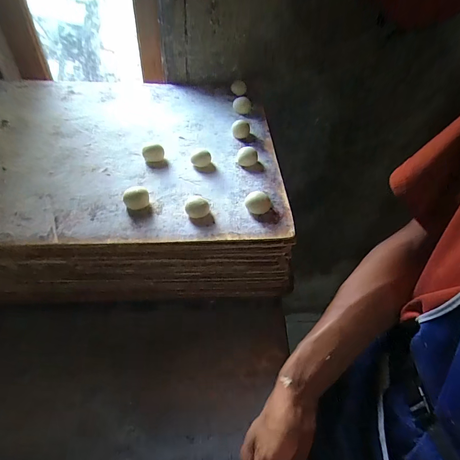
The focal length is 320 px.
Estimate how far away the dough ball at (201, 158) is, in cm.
50.7
